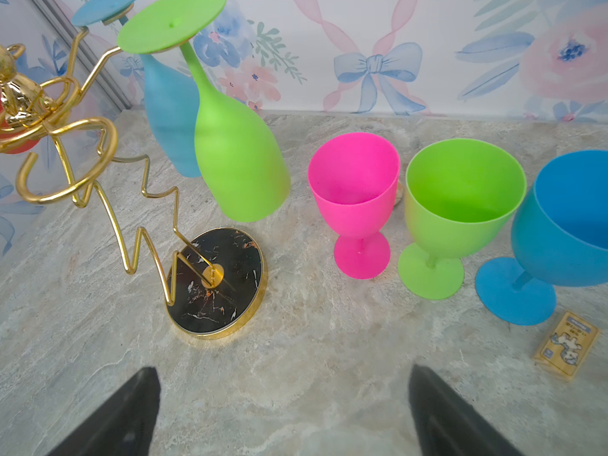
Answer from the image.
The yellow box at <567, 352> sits 33.7 cm from the gripper's fingertips.
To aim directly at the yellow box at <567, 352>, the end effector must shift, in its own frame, down.
